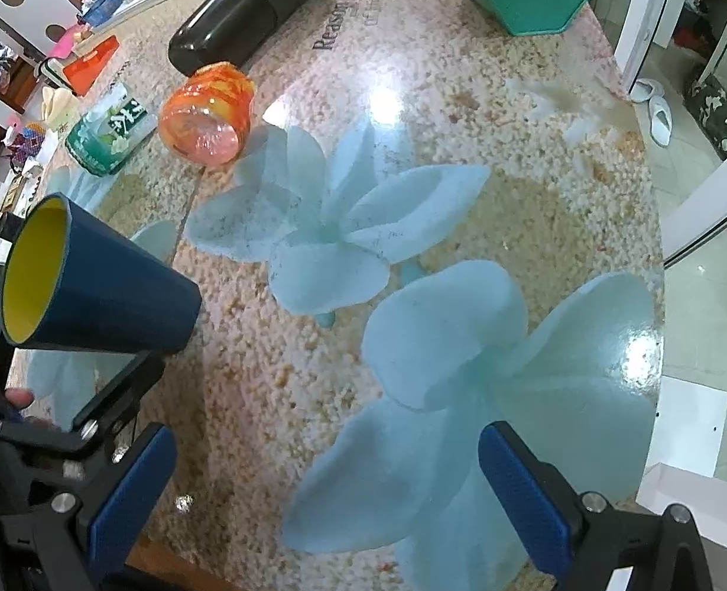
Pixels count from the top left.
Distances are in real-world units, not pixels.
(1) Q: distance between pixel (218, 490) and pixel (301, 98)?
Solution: Roughly 11.1 inches in a straight line.
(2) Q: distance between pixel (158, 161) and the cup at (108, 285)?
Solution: Roughly 7.4 inches in a straight line.
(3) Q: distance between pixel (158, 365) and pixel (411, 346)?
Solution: Roughly 5.0 inches in a straight line.
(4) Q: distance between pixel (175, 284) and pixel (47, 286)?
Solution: Roughly 3.1 inches in a straight line.
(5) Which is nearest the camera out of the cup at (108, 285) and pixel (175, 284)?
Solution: I'd say the cup at (108, 285).
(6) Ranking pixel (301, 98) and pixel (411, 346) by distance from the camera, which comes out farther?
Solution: It's pixel (301, 98).
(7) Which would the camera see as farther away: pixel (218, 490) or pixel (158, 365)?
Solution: Pixel (218, 490), I'd say.
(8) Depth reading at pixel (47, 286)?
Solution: I'd estimate 5.7 inches.
